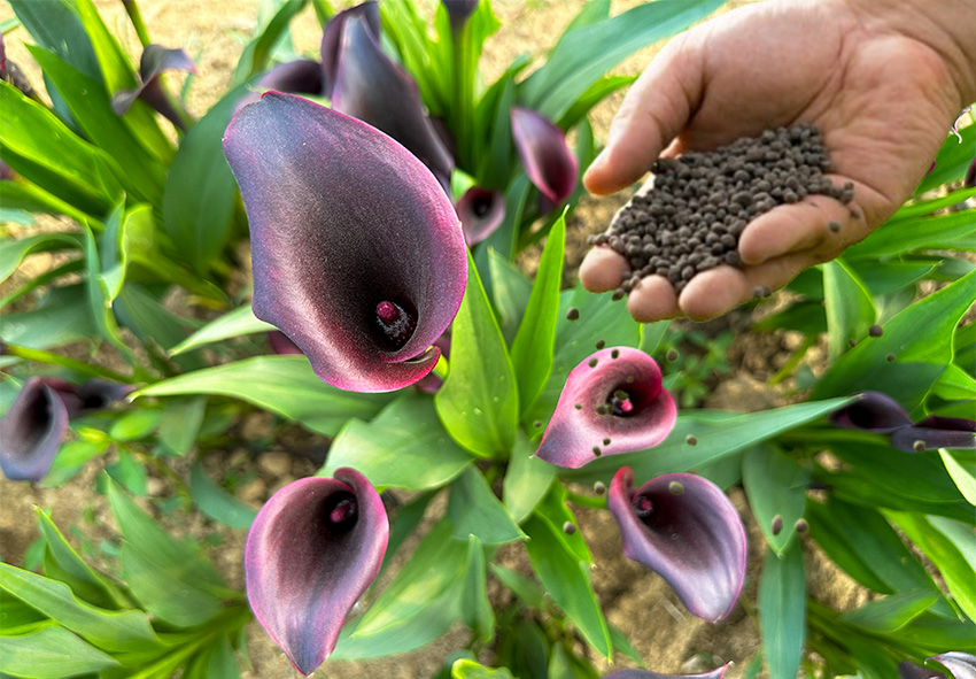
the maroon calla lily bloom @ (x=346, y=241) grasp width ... 0.073 meters
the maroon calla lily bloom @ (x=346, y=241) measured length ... 0.111 meters
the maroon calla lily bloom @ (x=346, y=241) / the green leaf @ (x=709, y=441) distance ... 0.206 meters
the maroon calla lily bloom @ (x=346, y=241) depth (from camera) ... 0.277 meters
